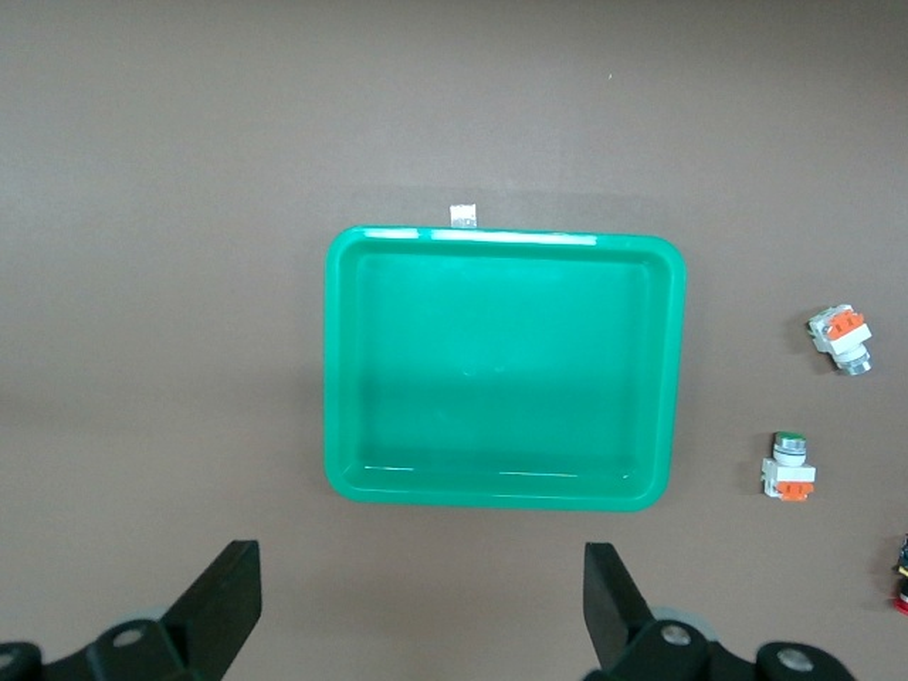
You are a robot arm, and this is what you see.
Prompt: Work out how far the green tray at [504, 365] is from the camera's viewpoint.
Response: 21.4 in.

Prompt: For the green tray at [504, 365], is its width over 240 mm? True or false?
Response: True.

